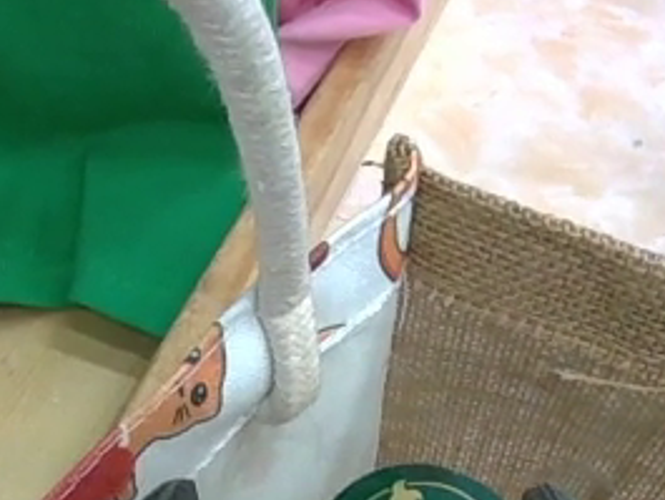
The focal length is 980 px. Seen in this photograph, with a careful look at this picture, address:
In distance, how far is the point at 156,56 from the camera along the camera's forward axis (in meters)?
0.32

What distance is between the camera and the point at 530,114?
0.47 meters

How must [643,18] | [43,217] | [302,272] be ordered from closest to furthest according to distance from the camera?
[302,272] < [43,217] < [643,18]

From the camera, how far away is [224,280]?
1.026 ft

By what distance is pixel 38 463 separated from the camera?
0.32 metres

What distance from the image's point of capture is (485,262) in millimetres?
205

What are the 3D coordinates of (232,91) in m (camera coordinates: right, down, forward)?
(-0.012, -0.019, 0.123)

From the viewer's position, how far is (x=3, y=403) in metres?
0.33

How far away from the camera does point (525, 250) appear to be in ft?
0.65

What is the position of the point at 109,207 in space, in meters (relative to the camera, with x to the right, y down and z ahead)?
(-0.079, -0.014, 0.354)

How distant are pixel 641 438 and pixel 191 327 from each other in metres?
0.14

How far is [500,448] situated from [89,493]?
0.434ft

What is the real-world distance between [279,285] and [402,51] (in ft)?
0.95

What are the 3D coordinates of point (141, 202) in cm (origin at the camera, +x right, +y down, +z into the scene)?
(-6.8, -1.6, 35.7)

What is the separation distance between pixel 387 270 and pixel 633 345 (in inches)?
2.11

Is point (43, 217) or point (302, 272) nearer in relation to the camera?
point (302, 272)

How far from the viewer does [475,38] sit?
507 millimetres

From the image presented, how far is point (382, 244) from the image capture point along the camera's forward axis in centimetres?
19.8

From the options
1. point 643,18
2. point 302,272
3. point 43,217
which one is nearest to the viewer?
point 302,272

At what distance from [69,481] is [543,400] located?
121mm

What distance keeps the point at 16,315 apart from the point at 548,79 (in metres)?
0.28

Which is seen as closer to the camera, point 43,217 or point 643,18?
point 43,217
